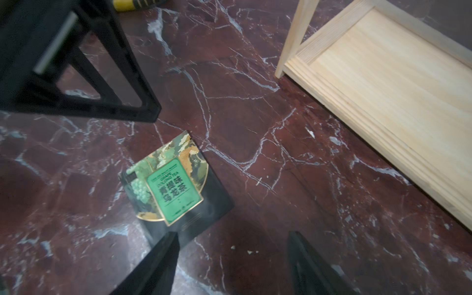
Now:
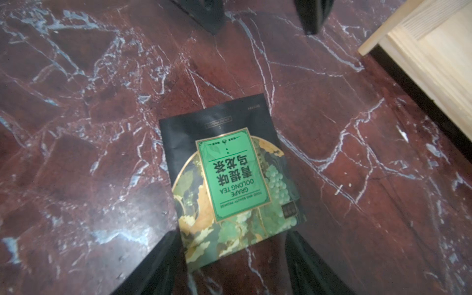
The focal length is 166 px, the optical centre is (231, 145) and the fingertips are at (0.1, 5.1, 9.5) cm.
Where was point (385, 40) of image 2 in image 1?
[285, 68]
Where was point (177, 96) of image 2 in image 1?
[142, 135]
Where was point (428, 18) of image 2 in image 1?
[317, 45]
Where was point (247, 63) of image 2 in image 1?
[191, 102]
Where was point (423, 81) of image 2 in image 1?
[314, 93]
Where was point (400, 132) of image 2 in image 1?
[308, 131]
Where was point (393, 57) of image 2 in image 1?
[293, 79]
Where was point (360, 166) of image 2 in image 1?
[276, 162]
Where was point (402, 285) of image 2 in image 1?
[306, 242]
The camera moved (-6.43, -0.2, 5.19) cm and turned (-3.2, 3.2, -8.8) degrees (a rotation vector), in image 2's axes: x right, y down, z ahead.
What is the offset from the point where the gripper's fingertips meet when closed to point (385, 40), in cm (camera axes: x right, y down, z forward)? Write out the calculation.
Match in image 1: (285, 68)
Lens distortion: small
Without the rotation = (285, 68) rotated by (3.2, -3.2, 8.8) degrees = (288, 67)
Disparity in x = 288 − 385 = -97 px
Pixels from centre = 288 − 231 = 57 px
Depth = (focal length × move right − pixels from centre × move ahead) / disparity = (166 × (-6.43) − 57 × 5.19) / (-97) = (-1067.38 − 295.83) / (-97) = -1363.21 / (-97) = 14.1 cm
Right of the camera ≈ 13.1 cm
Down from the camera ≈ -8.3 cm
From the fingertips = (right, down, depth) − fingertips = (13.1, -8.3, 14.1) − (0.1, 5.1, 9.5) = (13.0, -13.4, 4.6) cm
Would closing now pinch that exact spot? no
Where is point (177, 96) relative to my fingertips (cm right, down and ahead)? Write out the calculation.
Match in image 1: (142, 135)
Lens distortion: small
Without the rotation = (142, 135) rotated by (3.2, -3.2, 8.8) degrees = (132, 110)
Disparity in x = 132 − 177 = -45 px
Pixels from centre = 132 − 231 = -99 px
Depth = (focal length × move right − pixels from centre × move ahead) / disparity = (166 × (-6.43) − (-99) × 5.19) / (-45) = (-1067.38 − (-513.81)) / (-45) = -553.57 / (-45) = 12.3 cm
Right of the camera ≈ -4.1 cm
Down from the camera ≈ -3.4 cm
From the fingertips = (right, down, depth) − fingertips = (-4.1, -3.4, 12.3) − (0.1, 5.1, 9.5) = (-4.2, -8.5, 2.8) cm
Would closing now pinch that exact spot? no
